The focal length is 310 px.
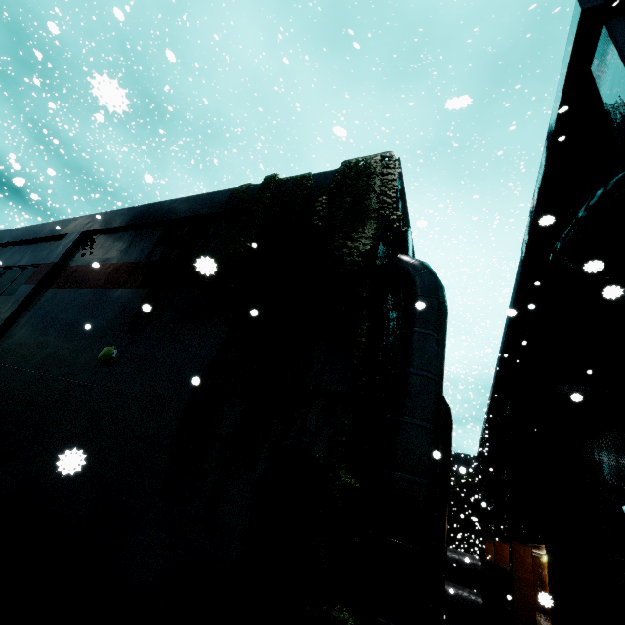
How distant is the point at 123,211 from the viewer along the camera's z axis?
10.9 meters

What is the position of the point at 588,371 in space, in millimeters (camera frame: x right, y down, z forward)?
(7573, 1622, 8578)

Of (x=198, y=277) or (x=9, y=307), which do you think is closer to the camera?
(x=198, y=277)

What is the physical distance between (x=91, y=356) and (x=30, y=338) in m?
3.14

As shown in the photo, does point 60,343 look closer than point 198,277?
No

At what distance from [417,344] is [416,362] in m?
0.37

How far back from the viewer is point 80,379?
22.6ft

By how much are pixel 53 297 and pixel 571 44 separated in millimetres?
15724

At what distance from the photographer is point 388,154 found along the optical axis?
275 inches

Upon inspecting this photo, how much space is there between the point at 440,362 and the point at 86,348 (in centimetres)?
794

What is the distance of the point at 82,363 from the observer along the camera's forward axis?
23.6ft

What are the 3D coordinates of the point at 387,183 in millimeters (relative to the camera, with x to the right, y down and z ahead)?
(1539, -2666, 6438)

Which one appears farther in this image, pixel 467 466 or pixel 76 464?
pixel 467 466

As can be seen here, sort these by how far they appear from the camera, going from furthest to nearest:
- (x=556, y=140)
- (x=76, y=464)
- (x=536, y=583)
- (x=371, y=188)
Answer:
(x=536, y=583) → (x=556, y=140) → (x=371, y=188) → (x=76, y=464)

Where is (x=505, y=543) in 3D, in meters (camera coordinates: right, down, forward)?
(15.11, 18.10, 24.48)

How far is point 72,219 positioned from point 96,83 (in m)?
15.1

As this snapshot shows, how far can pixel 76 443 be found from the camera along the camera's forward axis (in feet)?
19.2

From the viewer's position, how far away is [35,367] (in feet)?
25.6

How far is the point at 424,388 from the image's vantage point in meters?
5.25

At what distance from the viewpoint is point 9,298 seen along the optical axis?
10805 mm

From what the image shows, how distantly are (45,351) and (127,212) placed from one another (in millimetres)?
5235

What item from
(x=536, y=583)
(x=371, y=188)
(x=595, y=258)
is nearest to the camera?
(x=595, y=258)

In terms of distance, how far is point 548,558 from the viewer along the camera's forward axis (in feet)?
33.1
